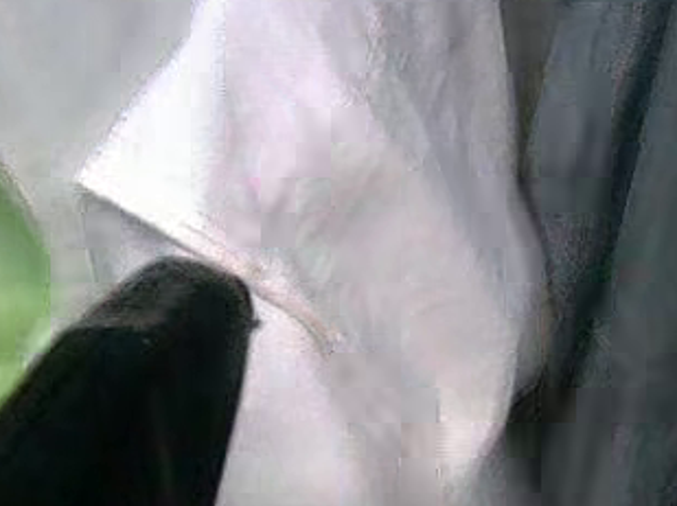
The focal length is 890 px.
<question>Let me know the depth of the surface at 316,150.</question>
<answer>190 mm</answer>
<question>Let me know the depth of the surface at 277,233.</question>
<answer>182 mm</answer>
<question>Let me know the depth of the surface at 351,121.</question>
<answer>199 mm</answer>
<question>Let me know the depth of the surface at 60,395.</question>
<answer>71 mm</answer>
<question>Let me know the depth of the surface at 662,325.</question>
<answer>307 mm</answer>
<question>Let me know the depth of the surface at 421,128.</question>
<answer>235 mm</answer>
